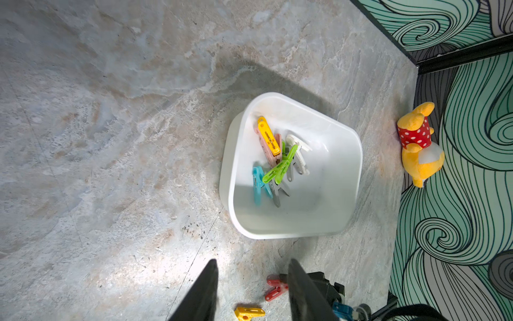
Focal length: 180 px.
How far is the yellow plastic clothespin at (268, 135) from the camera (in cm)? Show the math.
True span: about 6.1 cm
Edges: (259, 118), (278, 154)
Apparent span = sqrt((278 - 259)^2 + (154 - 118)^2) = 41 px
Depth = focal length * true span / apparent span = 180 * 6.1 / 41 = 26.8 cm
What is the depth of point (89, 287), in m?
0.189
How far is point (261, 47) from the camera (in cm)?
27.4
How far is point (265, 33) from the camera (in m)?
0.276
